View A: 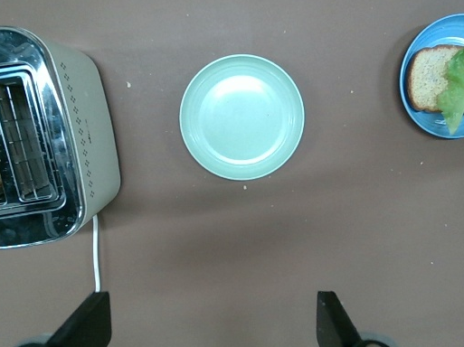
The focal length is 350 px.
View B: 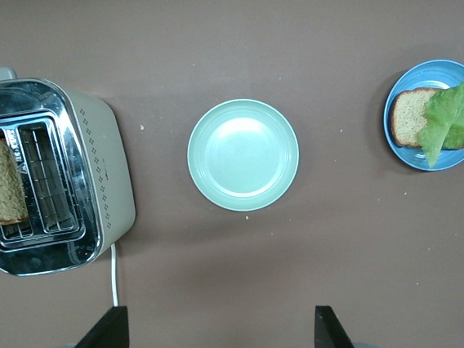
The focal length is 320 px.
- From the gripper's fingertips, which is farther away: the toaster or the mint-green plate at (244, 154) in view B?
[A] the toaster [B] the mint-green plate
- [B] the mint-green plate
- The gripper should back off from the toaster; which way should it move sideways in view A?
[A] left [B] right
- [B] right
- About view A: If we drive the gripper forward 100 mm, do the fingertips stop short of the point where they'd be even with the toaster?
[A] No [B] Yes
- [B] Yes
